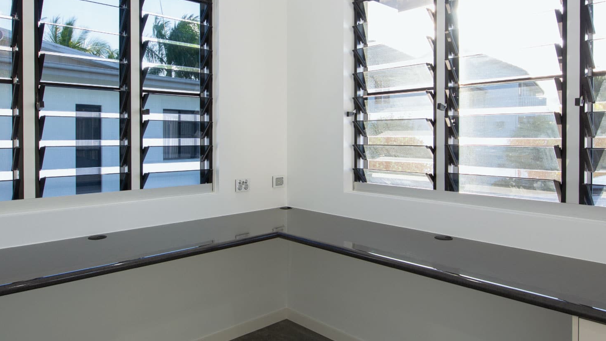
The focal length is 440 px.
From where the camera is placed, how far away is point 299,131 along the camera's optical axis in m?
3.61

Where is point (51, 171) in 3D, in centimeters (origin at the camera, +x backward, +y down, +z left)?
(-267, 0, 144)

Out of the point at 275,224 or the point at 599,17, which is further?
the point at 275,224

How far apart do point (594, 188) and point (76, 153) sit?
2.87 metres

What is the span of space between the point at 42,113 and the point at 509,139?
264 cm

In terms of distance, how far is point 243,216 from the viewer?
10.9 feet

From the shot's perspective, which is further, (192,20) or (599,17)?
(192,20)

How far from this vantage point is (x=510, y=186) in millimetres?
2397

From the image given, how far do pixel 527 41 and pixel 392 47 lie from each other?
0.94 m

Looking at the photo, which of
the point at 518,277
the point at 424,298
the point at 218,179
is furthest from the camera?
the point at 218,179

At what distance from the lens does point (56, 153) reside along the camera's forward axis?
8.80 feet

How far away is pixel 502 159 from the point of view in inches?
95.3

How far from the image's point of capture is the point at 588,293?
1676 mm

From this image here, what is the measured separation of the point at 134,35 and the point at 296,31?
125 cm

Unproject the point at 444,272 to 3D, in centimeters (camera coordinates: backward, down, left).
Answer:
(-197, 45, -64)

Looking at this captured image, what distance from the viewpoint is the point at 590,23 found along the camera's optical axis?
203 centimetres

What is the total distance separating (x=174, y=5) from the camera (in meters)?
3.13

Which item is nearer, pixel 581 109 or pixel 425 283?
pixel 581 109

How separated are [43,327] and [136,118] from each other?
50.6 inches

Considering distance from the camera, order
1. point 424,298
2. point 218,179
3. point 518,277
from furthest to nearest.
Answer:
point 218,179
point 424,298
point 518,277

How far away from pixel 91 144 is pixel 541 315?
2.72 metres

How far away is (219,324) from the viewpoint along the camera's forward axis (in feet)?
11.0

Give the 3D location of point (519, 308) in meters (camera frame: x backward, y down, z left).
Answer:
(-2.30, 0.72, -1.14)
